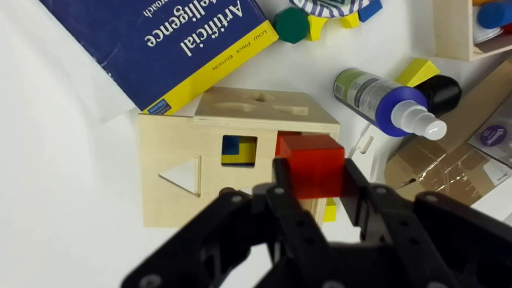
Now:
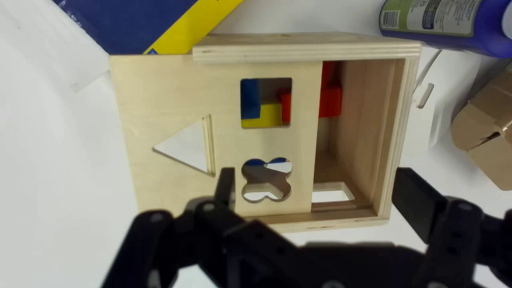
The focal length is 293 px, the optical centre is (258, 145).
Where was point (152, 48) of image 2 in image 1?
[163, 98]
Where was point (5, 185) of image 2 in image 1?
[28, 185]
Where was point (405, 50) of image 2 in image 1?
[329, 128]
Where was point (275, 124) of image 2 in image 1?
[248, 158]
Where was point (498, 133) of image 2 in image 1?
[415, 179]
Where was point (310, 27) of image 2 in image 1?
[282, 88]
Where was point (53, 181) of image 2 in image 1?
[68, 185]
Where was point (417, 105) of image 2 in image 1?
[361, 151]
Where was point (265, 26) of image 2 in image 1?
[248, 84]
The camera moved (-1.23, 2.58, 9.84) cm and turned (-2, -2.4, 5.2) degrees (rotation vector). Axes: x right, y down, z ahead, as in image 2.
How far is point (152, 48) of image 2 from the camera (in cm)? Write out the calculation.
Same point in image 1: (163, 98)
Lens distortion: small
Without the rotation = (163, 98) rotated by (2, 2.4, -5.2) degrees = (172, 96)
Parallax in y = 96 - 48 = 48 px
Pixels from centre = 96 - 145 = -49 px
Depth = (focal length × move down - pixels from centre × move ahead) / parallax = (293 × 2.58 - (-49) × 9.84) / 48 = (755.94 - (-482.16)) / 48 = 1238.1 / 48 = 25.8 cm
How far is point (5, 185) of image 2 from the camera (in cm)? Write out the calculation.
Same point in image 1: (28, 185)
Lens distortion: small
Without the rotation = (28, 185) rotated by (2, 2.4, -5.2) degrees = (52, 193)
Parallax in x = 52 - 5 = 47 px
Pixels from centre = 52 - 258 = -206 px
Depth = (focal length × move right - pixels from centre × move ahead) / parallax = (293 × (-1.23) - (-206) × 9.84) / 47 = (-360.39 - (-2027.04)) / 47 = 1666.65 / 47 = 35.5 cm
